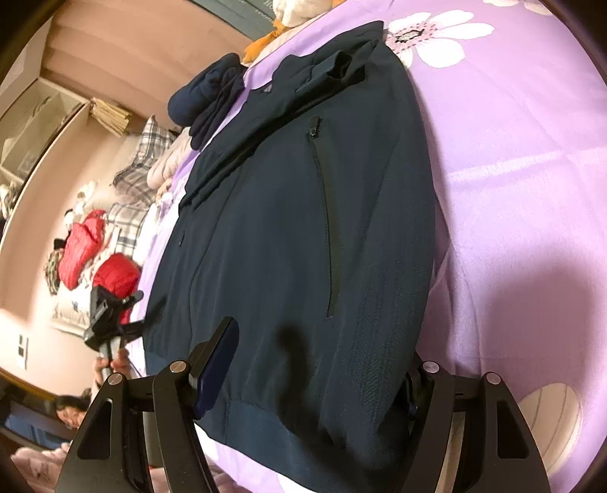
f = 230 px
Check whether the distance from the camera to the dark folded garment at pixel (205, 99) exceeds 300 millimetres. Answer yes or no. Yes
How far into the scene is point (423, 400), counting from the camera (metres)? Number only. 0.058
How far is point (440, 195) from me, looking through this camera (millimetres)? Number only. 109
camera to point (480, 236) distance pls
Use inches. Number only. 3.5
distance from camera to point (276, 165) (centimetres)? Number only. 22.3
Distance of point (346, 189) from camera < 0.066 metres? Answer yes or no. No
